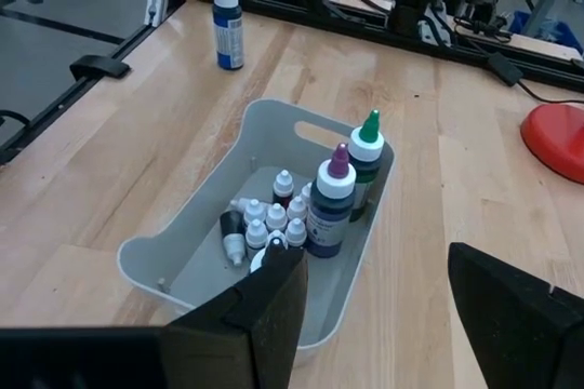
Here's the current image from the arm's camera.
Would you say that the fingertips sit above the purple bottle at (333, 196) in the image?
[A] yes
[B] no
B
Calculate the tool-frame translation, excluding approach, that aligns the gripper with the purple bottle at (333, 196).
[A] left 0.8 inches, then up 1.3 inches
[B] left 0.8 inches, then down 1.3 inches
B
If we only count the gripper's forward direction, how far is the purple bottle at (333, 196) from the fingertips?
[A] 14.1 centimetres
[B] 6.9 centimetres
A
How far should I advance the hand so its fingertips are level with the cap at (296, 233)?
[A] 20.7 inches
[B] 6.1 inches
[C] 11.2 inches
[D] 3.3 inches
B
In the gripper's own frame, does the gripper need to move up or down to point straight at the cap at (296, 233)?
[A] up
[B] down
B
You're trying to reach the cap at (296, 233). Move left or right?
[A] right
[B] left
B
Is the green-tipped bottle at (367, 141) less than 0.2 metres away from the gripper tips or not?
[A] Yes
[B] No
A
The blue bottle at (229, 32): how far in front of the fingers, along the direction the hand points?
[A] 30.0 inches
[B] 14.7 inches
B
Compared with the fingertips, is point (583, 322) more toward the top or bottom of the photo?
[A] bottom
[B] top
A
